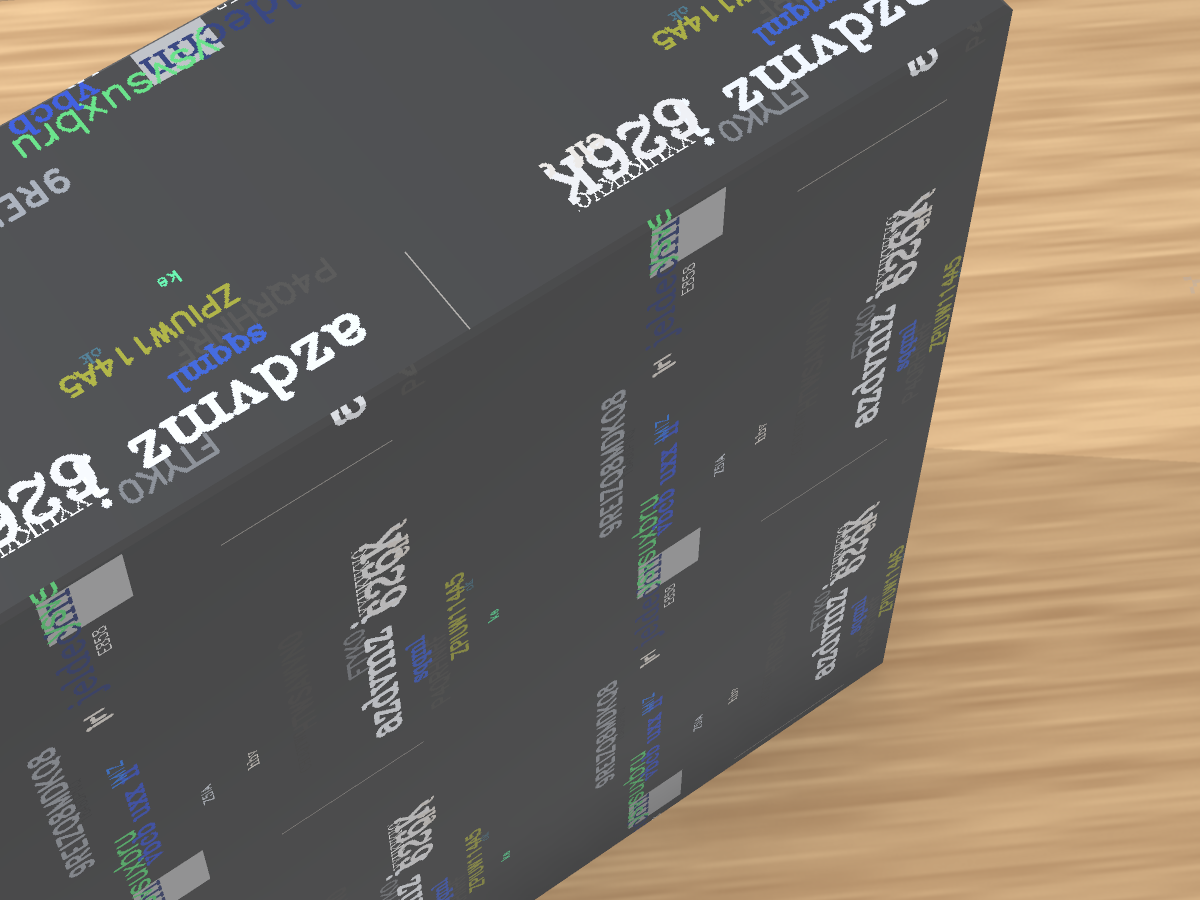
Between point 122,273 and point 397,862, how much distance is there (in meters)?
0.139

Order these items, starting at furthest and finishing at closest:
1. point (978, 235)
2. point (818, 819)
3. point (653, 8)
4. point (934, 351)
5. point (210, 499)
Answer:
1. point (978, 235)
2. point (818, 819)
3. point (934, 351)
4. point (653, 8)
5. point (210, 499)

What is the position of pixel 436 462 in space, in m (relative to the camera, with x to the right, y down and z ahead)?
(-0.020, 0.002, 0.377)

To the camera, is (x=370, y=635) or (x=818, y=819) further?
(x=818, y=819)

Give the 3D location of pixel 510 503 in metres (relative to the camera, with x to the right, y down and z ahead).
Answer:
(-0.012, 0.007, 0.399)

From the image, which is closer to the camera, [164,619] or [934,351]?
[164,619]

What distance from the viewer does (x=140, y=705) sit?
0.376 meters

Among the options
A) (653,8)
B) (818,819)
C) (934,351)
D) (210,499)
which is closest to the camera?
(210,499)

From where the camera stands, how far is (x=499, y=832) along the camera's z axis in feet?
1.600

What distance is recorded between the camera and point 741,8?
383 mm

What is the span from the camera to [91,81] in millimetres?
377

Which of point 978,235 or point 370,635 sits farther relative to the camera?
point 978,235

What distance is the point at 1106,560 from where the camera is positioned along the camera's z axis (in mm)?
559

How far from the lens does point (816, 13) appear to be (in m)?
0.383

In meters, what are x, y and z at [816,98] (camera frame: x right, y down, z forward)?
(0.027, -0.044, 0.376)

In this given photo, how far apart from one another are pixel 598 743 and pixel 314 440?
0.145 m

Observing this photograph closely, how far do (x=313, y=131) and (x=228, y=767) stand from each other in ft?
0.292

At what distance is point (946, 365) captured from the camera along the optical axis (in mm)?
580

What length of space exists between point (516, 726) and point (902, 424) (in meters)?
0.075

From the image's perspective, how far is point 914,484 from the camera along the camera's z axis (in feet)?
1.605

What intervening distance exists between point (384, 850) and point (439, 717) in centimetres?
3.5

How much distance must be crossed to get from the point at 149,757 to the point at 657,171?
0.326ft

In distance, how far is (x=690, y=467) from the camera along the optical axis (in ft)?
1.403
